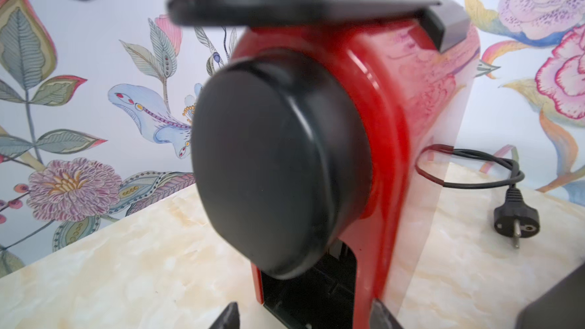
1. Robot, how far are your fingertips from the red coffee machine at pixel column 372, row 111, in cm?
Close to 8.1 cm.
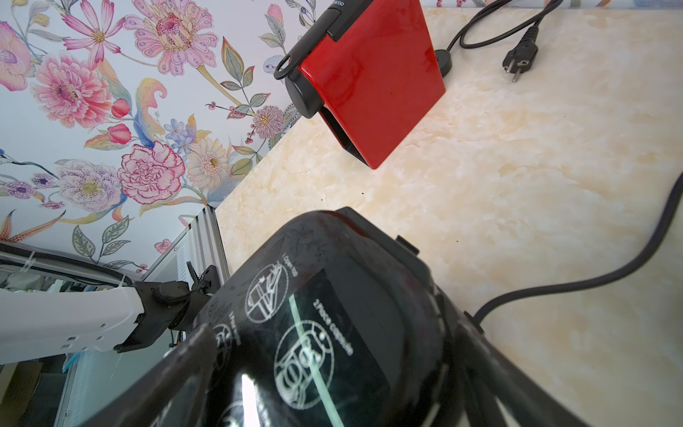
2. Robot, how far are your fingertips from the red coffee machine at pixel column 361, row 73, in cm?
Close to 32.3 cm.
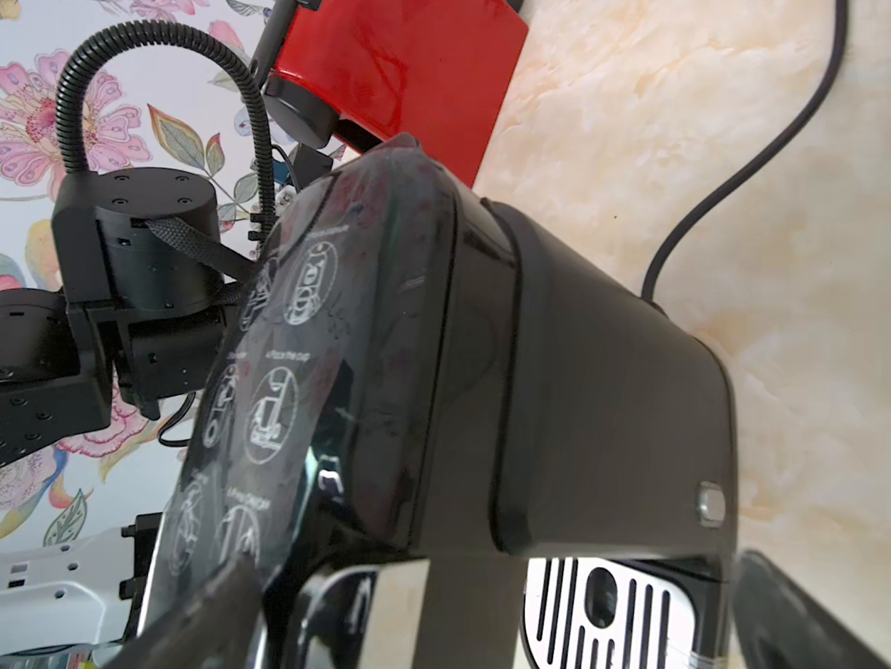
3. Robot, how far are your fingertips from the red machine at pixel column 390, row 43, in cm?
Close to 42.4 cm.
